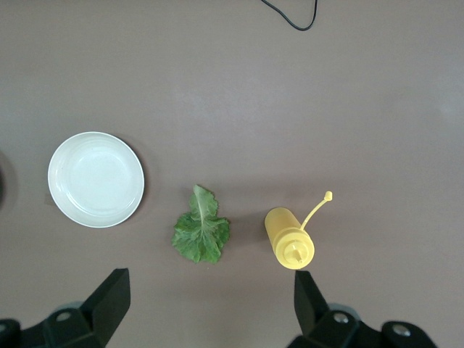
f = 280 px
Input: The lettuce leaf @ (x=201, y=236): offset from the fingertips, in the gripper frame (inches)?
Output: The gripper should go 2.1 in left, 4.6 in down and 16.3 in forward.
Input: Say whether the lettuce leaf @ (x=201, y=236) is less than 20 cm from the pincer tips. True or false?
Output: false
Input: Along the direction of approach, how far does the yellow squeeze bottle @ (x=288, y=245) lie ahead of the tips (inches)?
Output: Approximately 10.2 in.
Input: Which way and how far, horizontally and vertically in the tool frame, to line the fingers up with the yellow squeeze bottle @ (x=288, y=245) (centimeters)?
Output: Move 9.8 cm right and 7.9 cm down.
